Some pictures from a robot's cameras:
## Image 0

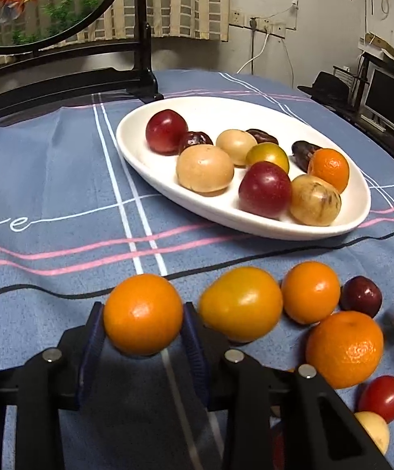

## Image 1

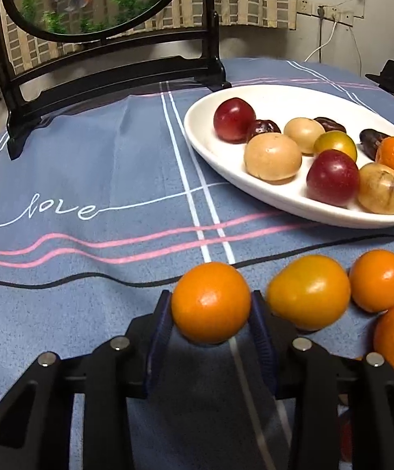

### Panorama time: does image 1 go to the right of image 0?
no

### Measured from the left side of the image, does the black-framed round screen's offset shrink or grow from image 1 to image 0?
shrink

